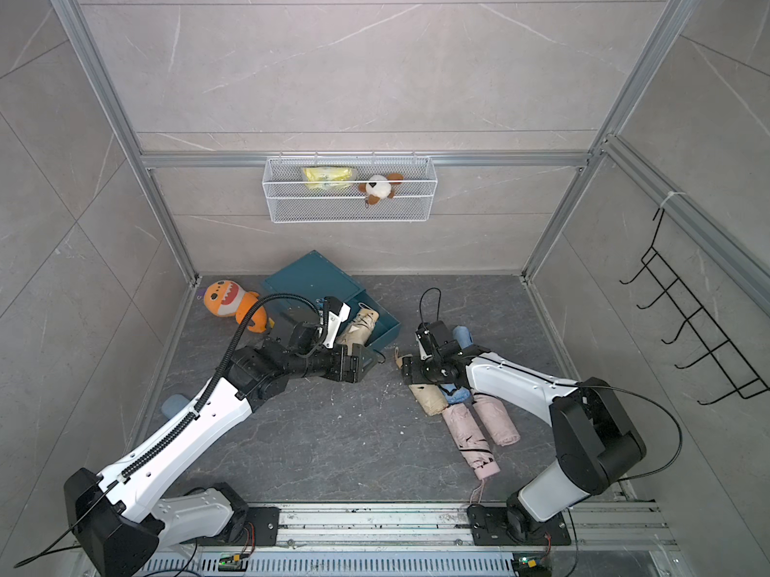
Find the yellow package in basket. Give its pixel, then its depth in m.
(315, 177), 0.854 m
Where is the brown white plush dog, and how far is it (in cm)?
(378, 187), 87.0 cm
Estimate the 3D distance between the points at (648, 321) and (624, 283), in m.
0.097
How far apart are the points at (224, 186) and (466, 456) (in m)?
0.958
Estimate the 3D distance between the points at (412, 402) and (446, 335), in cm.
27.6
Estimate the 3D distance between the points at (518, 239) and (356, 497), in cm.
92.2
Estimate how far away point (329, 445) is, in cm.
86.8
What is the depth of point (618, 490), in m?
0.820
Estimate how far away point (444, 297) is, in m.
1.182
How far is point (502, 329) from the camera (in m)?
1.087
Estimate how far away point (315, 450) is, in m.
0.857
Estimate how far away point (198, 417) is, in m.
0.453
